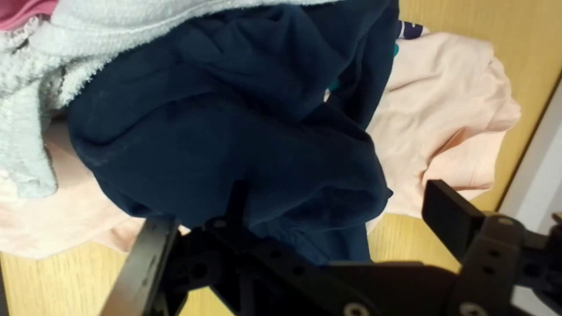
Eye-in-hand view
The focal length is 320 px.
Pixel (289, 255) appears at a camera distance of nine centimetres.
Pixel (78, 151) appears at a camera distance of eighteen centimetres.
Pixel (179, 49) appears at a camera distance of eighteen centimetres.
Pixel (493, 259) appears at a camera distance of nine centimetres.
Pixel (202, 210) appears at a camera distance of nineteen centimetres.
